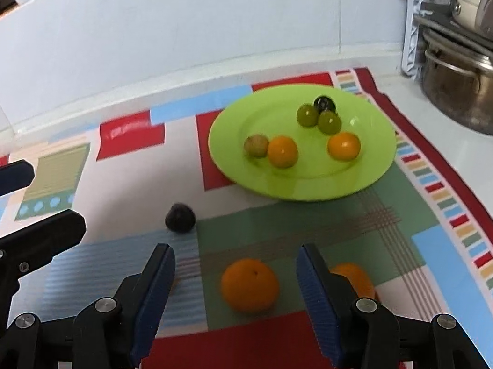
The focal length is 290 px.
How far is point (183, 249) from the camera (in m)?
0.254
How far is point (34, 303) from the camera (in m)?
0.220
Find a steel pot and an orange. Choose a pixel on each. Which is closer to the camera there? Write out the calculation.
Steel pot: pixel (460, 81), depth ≈ 29.0 cm
Orange: pixel (250, 288), depth ≈ 18.6 cm
Depths: 18.6 < 29.0
Closer to the camera: orange
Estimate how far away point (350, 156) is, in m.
0.286
